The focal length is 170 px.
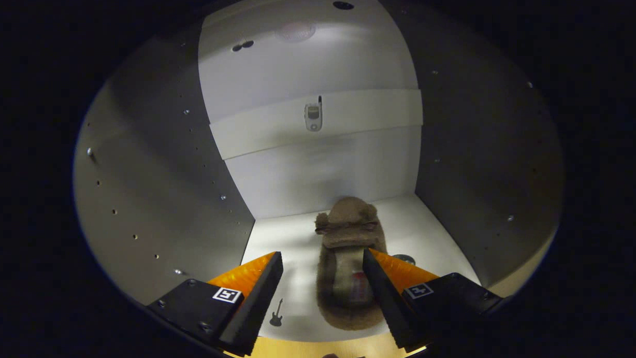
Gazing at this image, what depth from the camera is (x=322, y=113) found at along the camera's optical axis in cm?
22.5

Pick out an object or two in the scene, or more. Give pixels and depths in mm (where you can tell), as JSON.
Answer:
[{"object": "fuzzy brown slipper", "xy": [349, 264]}, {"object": "shoe cabinet", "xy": [443, 248], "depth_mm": 177}]

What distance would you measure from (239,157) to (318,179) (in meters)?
0.140

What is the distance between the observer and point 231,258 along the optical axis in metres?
0.205

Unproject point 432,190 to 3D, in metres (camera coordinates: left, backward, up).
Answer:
(-0.198, -0.245, -0.021)

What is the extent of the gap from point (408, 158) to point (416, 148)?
0.085 feet

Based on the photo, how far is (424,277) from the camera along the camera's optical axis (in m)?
0.072

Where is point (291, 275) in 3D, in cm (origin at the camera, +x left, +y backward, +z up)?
(3.7, -19.8, -15.4)

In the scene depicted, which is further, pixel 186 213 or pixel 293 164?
pixel 293 164

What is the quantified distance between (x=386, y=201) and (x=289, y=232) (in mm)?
190

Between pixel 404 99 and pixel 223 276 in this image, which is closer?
pixel 223 276

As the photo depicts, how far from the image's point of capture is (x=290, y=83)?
200mm

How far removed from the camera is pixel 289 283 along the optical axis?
18.8 cm

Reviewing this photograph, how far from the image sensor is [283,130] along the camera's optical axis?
0.778ft

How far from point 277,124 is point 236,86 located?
0.097 m

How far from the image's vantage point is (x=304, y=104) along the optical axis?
0.217 meters

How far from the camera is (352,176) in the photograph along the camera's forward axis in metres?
0.285

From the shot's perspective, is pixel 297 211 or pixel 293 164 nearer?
pixel 293 164
